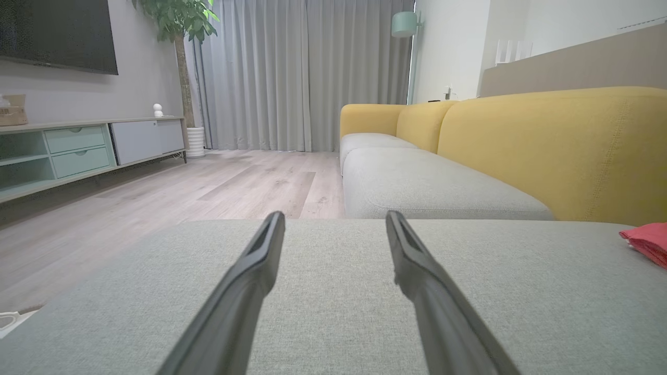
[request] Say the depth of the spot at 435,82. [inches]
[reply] 100.7 inches
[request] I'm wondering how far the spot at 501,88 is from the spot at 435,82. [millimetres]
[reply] 1149 millimetres
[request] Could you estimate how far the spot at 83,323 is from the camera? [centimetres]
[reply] 24.7 centimetres
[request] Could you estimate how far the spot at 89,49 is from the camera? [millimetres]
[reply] 1864 millimetres
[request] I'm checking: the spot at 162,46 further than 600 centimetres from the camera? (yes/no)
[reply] no
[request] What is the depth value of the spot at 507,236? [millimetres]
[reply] 420 millimetres
